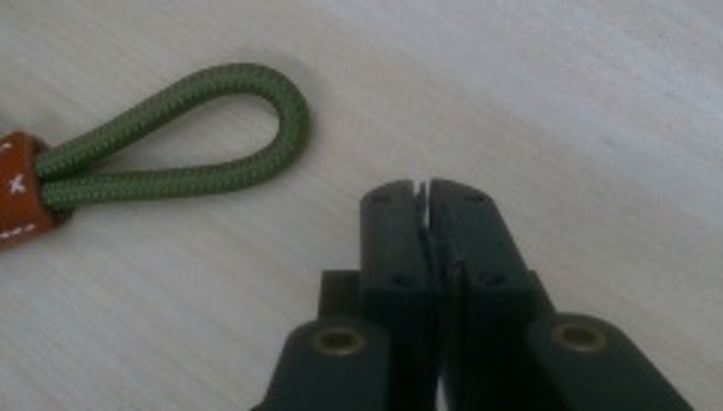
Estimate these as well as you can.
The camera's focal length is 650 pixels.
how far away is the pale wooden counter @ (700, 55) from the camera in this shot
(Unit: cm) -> 13.1 cm.
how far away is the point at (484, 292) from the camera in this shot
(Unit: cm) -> 7.6 cm.
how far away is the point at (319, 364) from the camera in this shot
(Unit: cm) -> 6.7 cm.
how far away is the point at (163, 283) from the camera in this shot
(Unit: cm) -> 15.7 cm.
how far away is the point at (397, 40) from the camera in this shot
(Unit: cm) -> 14.4 cm.
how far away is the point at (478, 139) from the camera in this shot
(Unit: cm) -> 14.1 cm.
